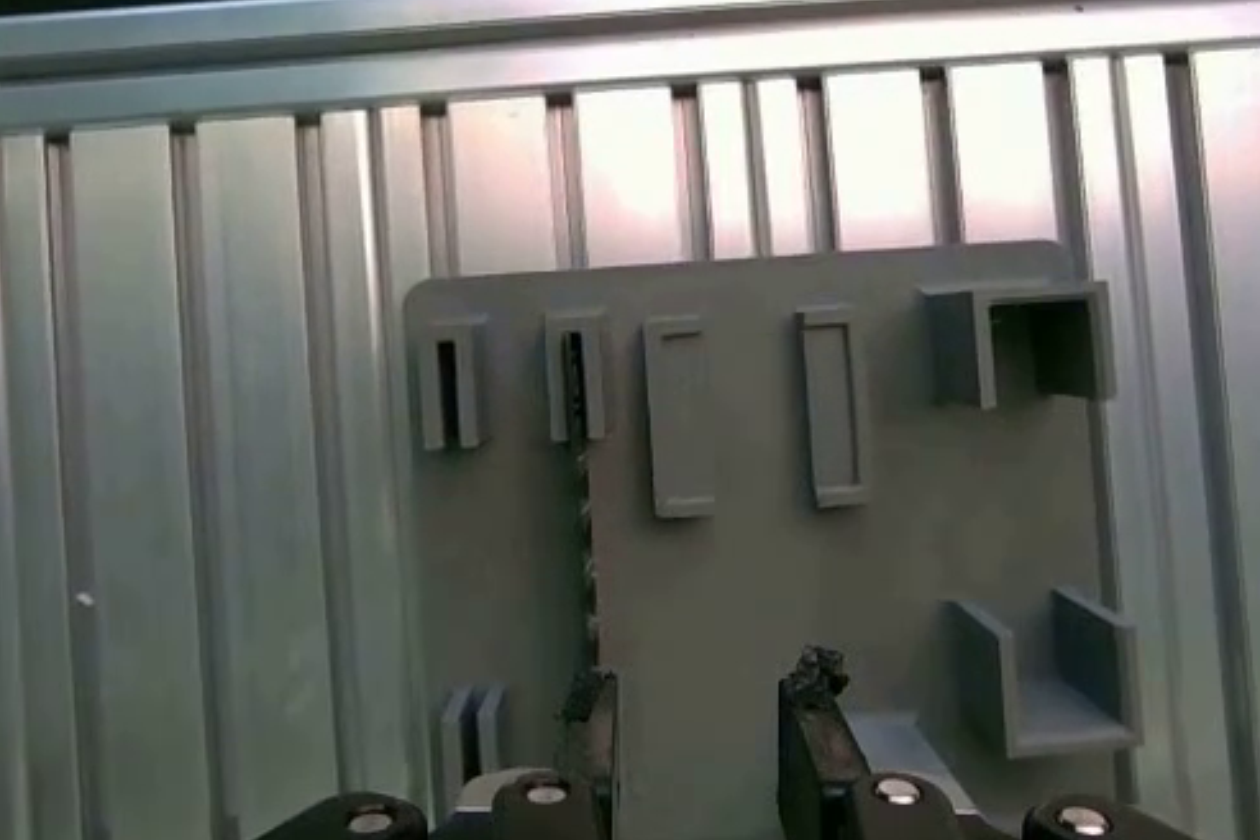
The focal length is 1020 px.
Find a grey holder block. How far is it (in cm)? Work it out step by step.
Pixel: (1028, 713)
Edges: (959, 682), (1135, 664)
Span in the image = √((1135 − 959)² + (682 − 664)²) = 177 px
True span ≈ 4.9 cm
Depth = focal length × true span / span in the image = 1020 × 4.9 / 177 = 28.2 cm
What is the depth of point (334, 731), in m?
0.31
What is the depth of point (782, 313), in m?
0.31
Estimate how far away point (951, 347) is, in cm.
29.4
